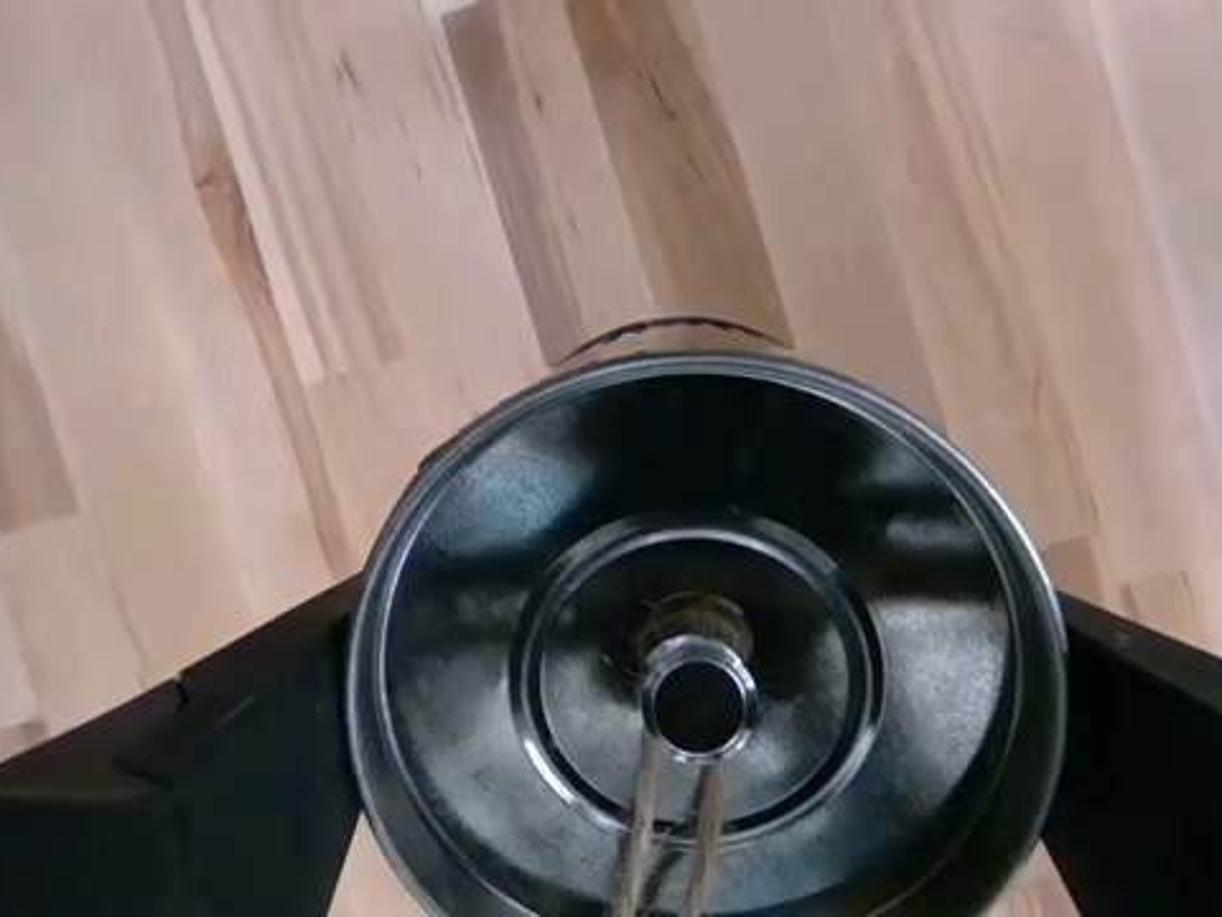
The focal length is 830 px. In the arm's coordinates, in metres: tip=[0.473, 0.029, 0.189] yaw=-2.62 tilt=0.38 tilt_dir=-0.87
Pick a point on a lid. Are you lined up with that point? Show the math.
Lid: at (716, 482)
Spot straight below the gripper: (694, 601)
Offset right in the image: about 0.002 m
Offset up in the image: about 0.016 m
Image right, in the arm's axes = (cos(yaw), sin(yaw)) = (cos(-2.62), sin(-2.62)) = (-0.867, -0.498)
Image up, in the arm's axes = (-sin(yaw), cos(yaw)) = (0.498, -0.867)
Move = offset right * image right + offset up * image up = 0.002 * (-0.867, -0.498) + 0.016 * (0.498, -0.867) = (0.006, -0.015) m
Target = tip + move = (0.473, 0.029) + (0.006, -0.015) = (0.479, 0.014) m
Distance to move = sqrt(0.006^2 + (-0.015)^2) = 0.016 m
Lined up (within 0.02 m)? 0.016 < 0.02, so yes
